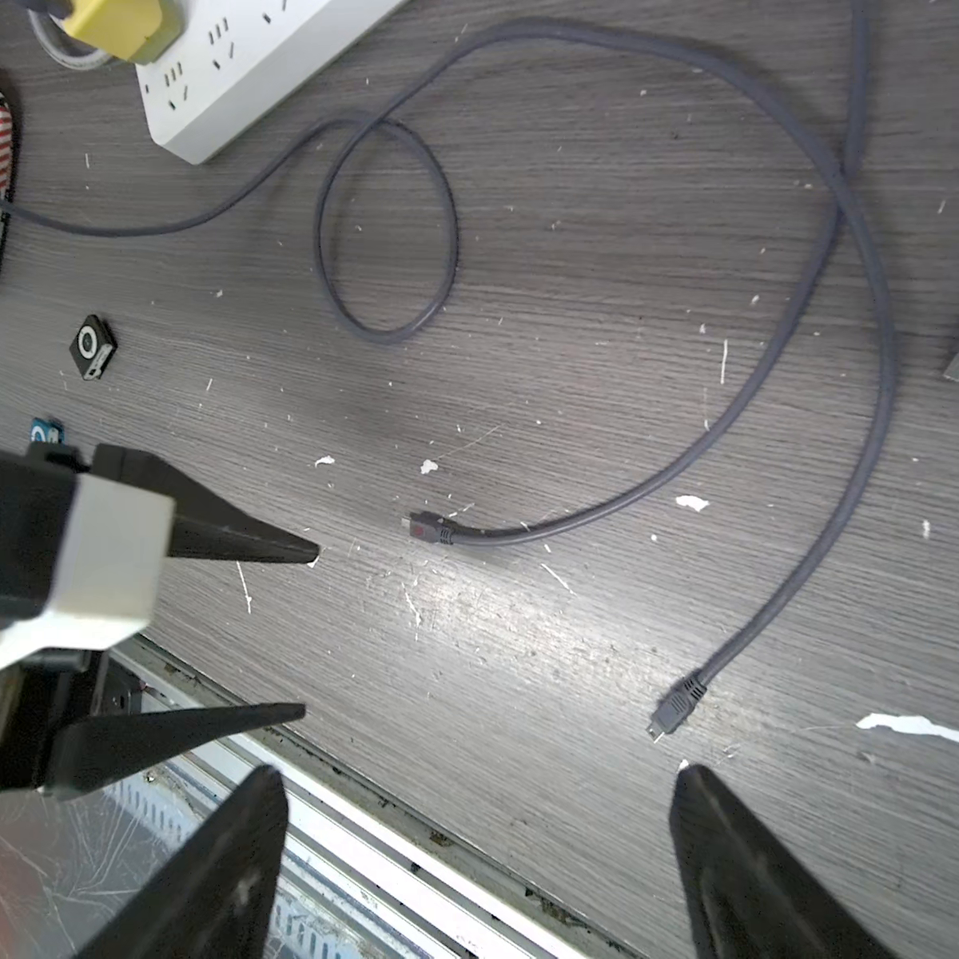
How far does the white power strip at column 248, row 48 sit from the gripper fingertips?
357 millimeters
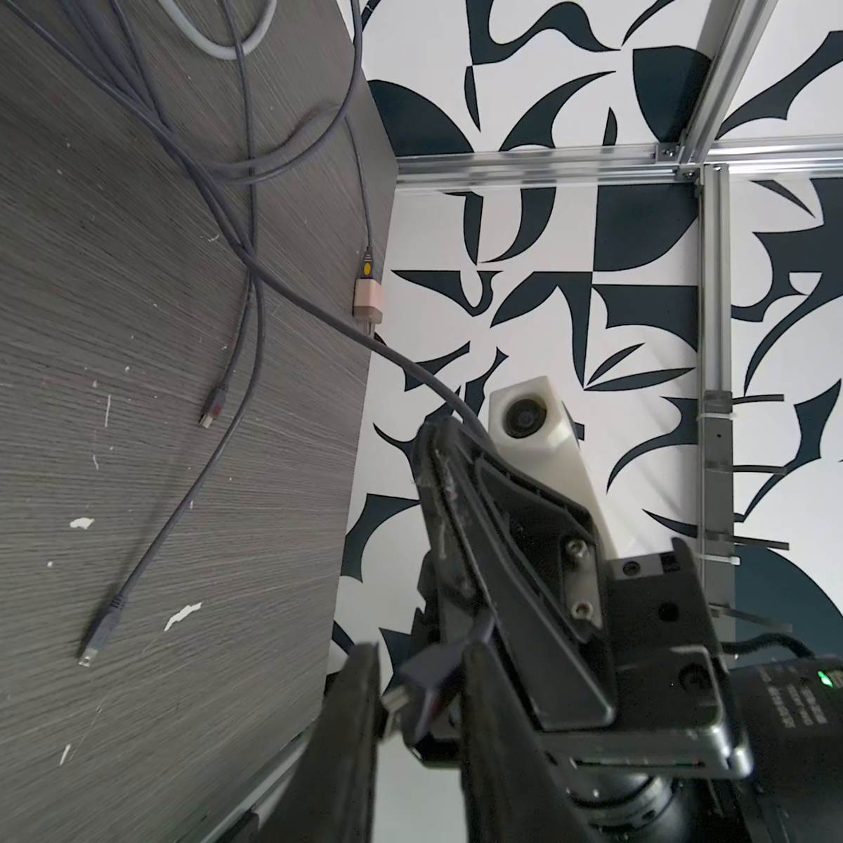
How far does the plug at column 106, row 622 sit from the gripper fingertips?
258 millimeters
